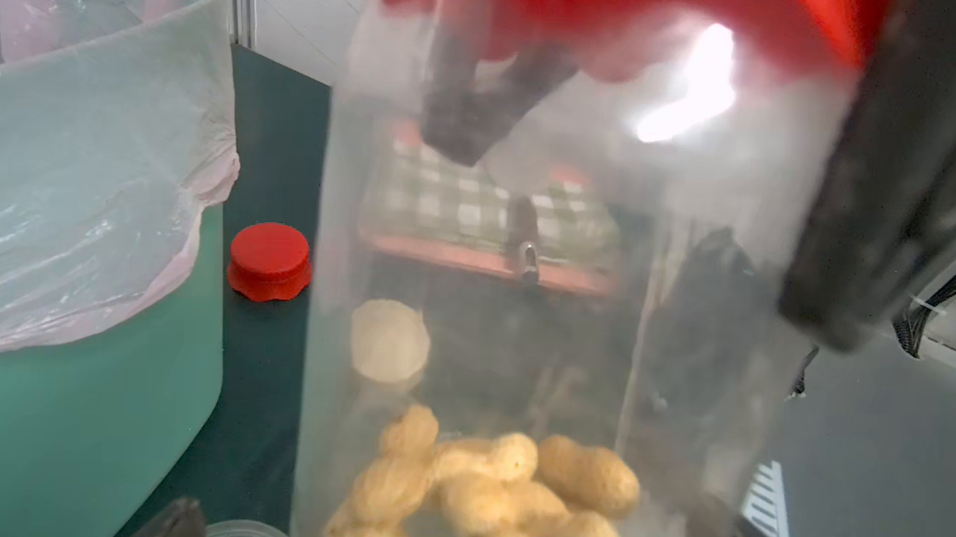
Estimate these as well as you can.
Operator: Would a sideways shift to the camera's left take the gripper toward or away from the loose red cap at x=268, y=261?
Robot: Toward
Operator: Which direction, left or right, do you sweep the loose red cap at x=268, y=261 to get it farther from the gripper, as the camera sees it?
Robot: Left
